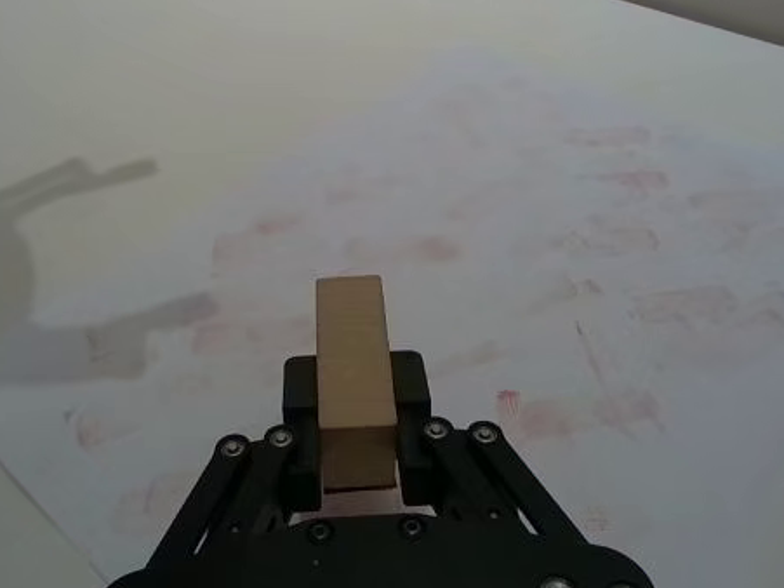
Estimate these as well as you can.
[request] I'd like to know the width of the stamp. (in m)
[reply] 0.018
[request] The stamp and the paper: which one is nearer to the camera?
[reply] stamp
[request] How long is the stamp, in m?
[reply] 0.053
[request] distance between the paper at pixel x=564, y=233 and the stamp at pixel x=355, y=367, in m?
[reply] 0.135
